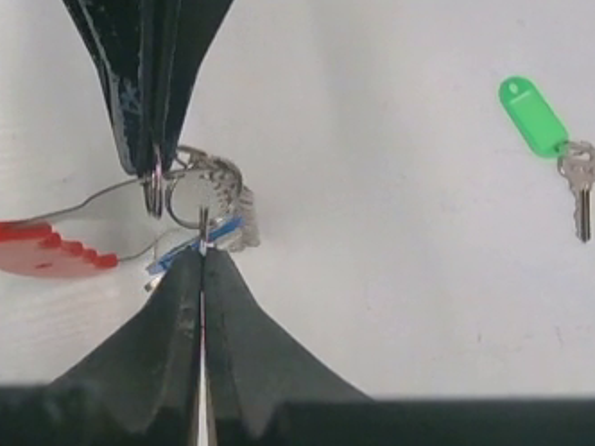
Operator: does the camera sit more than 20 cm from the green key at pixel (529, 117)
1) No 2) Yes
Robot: 2
